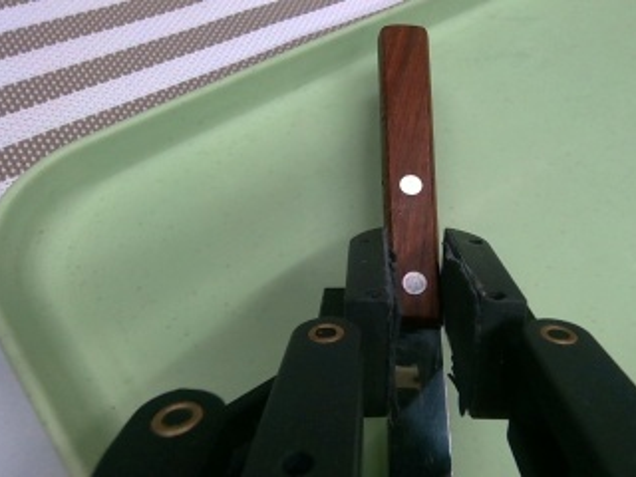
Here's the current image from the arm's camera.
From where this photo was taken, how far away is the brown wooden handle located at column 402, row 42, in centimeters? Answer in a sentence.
Measured from the camera, the brown wooden handle located at column 402, row 42 is 12.2 cm away.
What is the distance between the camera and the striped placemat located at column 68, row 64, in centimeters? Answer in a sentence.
From the viewpoint of this photo, the striped placemat located at column 68, row 64 is 14.2 cm away.
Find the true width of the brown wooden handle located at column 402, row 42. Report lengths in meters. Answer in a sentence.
The breadth of the brown wooden handle located at column 402, row 42 is about 0.011 m.
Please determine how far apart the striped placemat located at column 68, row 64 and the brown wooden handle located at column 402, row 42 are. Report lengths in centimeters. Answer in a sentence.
A string stretched from the striped placemat located at column 68, row 64 to the brown wooden handle located at column 402, row 42 would measure 11.2 cm.
